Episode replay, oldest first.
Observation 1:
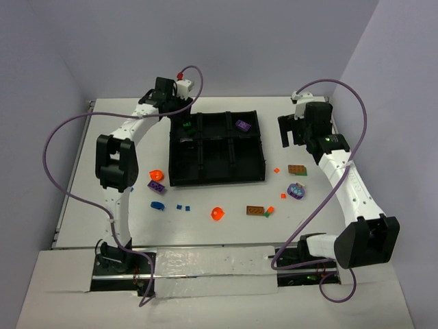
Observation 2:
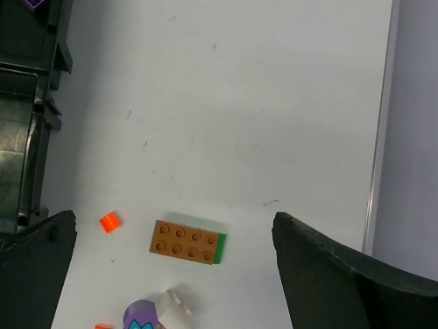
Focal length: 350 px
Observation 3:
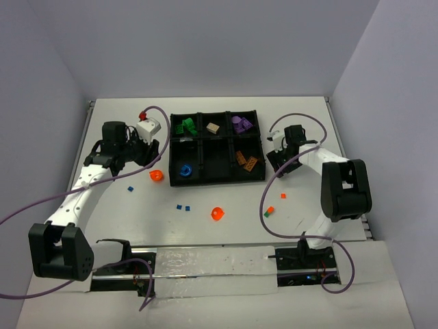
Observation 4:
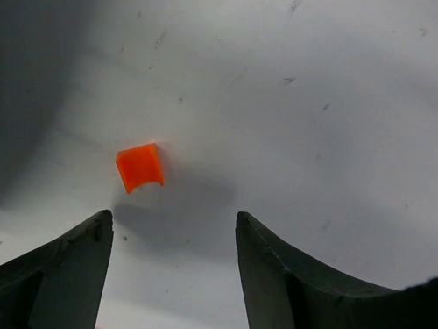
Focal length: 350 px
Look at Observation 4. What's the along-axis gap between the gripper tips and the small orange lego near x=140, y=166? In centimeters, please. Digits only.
1.2
